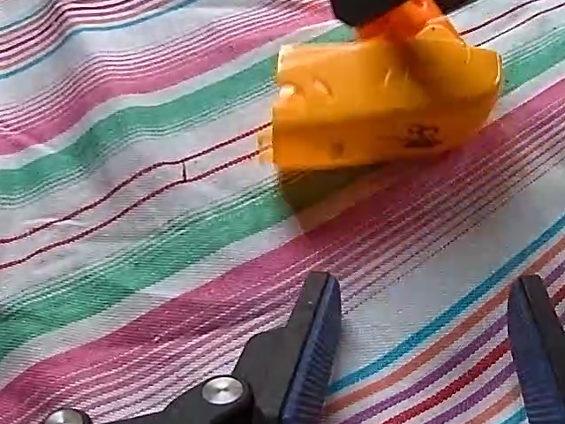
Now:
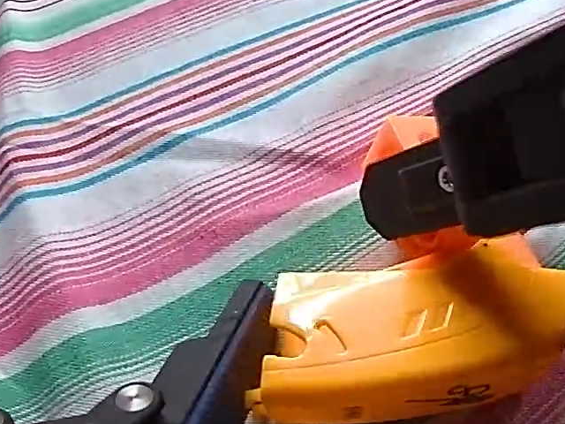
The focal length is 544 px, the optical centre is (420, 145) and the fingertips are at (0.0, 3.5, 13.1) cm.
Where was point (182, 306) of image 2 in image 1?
[207, 92]
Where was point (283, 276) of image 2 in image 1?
[284, 49]
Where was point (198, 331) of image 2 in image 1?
[218, 106]
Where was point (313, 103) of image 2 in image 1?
out of view
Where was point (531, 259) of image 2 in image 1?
[466, 43]
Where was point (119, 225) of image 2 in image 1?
[156, 47]
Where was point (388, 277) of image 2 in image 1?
[361, 46]
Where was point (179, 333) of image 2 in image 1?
[206, 111]
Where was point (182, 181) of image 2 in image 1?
[206, 19]
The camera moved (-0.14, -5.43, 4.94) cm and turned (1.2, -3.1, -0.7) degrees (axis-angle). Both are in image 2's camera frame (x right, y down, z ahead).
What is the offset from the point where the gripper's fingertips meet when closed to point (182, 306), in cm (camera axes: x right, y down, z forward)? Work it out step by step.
In image 1: (207, 92)
Lens distortion: too large to triangulate
Depth ≈ 12.1 cm
Right of the camera ≈ -5.9 cm
Down from the camera ≈ 4.0 cm
Offset = (right, down, depth) − fingertips = (-5.9, 4.0, 12.1) − (0.0, 3.5, 13.1) = (-5.9, 0.5, -1.0) cm
Would closing now pinch that exact spot? no
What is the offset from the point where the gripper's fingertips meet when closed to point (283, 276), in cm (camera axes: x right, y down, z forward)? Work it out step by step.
In image 1: (284, 49)
Lens distortion: small
Corrected for the turn = (284, 49) rotated by (-1.2, 3.1, 0.7) degrees = (316, 60)
Parallax in y = 60 − 276 = -216 px
Pixels from centre = 60 − 145 = -85 px
Depth = (focal length × move down − pixels from centre × move ahead) ÷ parallax = (544 × (-5.43) − (-85) × 4.94) ÷ (-216) = (-2953.92 − (-419.9)) ÷ (-216) = -2534.02 ÷ (-216) = 11.7 cm
Right of the camera ≈ -3.1 cm
Down from the camera ≈ 2.9 cm
Offset = (right, down, depth) − fingertips = (-3.1, 2.9, 11.7) − (0.0, 3.5, 13.1) = (-3.1, -0.6, -1.4) cm
Would closing now pinch that exact spot? maybe
